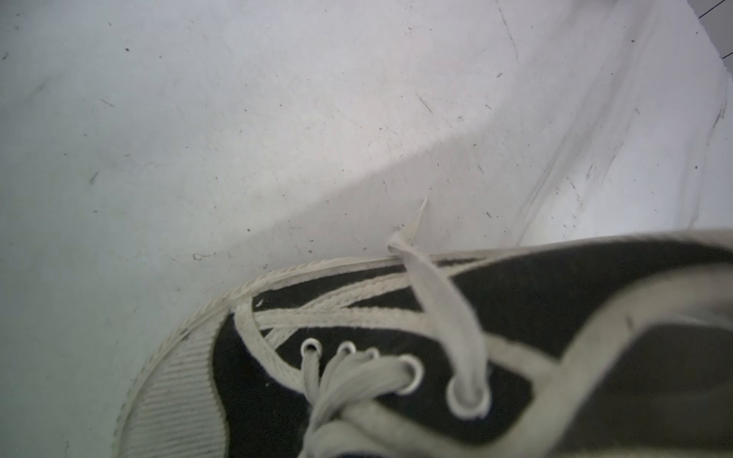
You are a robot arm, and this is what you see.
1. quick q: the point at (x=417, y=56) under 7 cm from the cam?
No
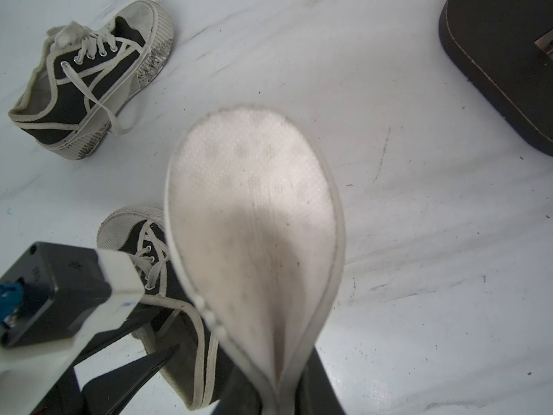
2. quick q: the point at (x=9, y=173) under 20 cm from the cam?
No
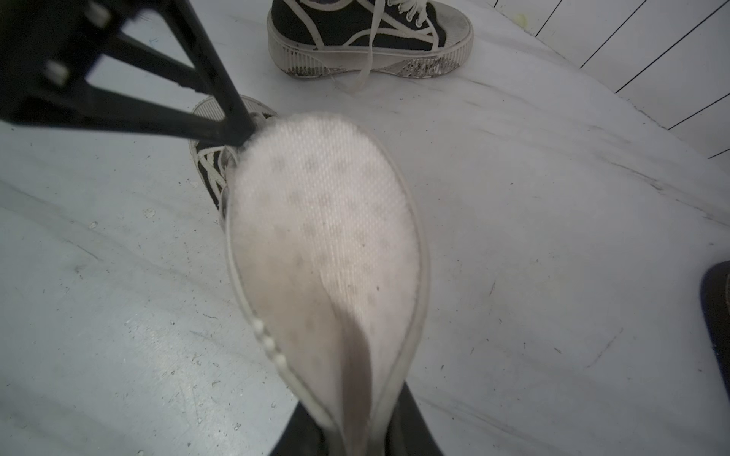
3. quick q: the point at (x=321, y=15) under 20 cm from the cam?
No
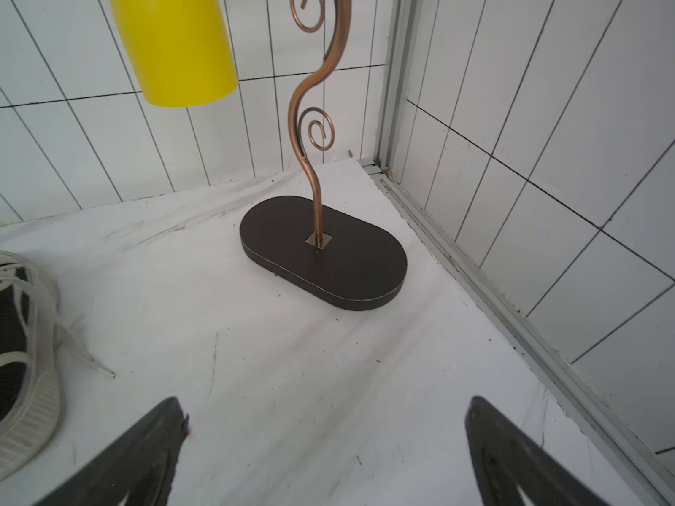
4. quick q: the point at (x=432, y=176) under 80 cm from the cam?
Yes
